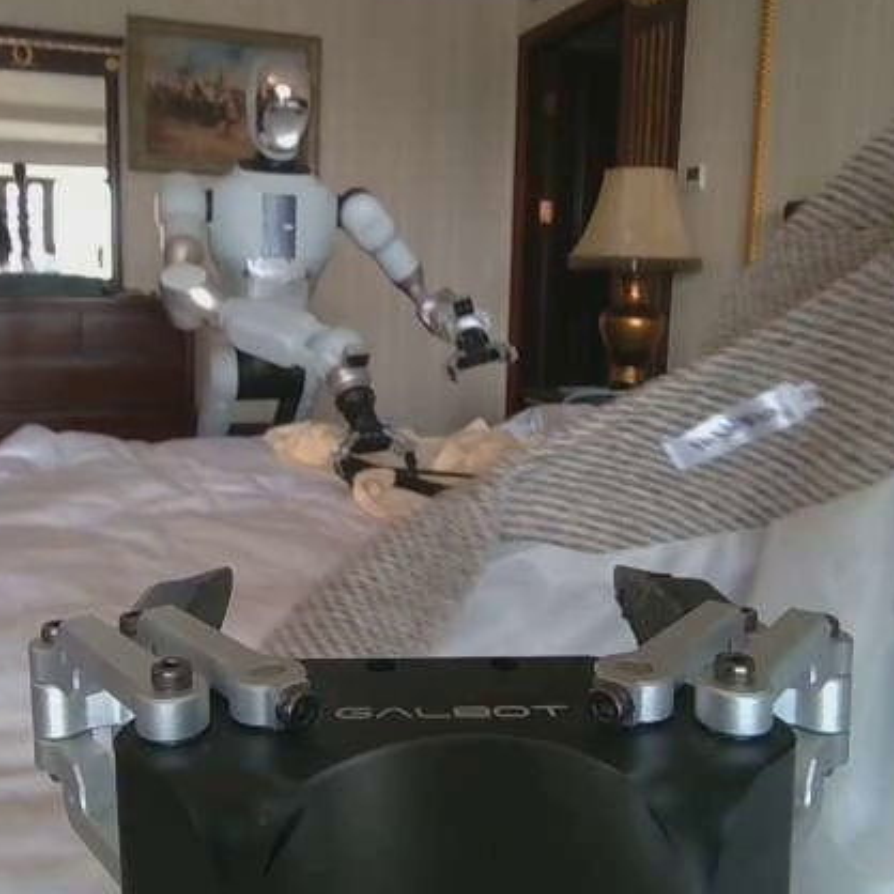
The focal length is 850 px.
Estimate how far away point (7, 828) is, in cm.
48.6
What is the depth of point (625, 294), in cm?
282.1
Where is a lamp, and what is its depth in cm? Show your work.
Location: (636, 240)
Opposite edges: (608, 172), (658, 352)
Size in the image = sqrt((658 - 608)^2 + (352 - 172)^2) = 187 px
True size: about 61.9 cm
Distance from the camera = focal length * true size / size in the image = 850 * 61.9 / 187 = 281.4 cm
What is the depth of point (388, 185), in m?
3.87
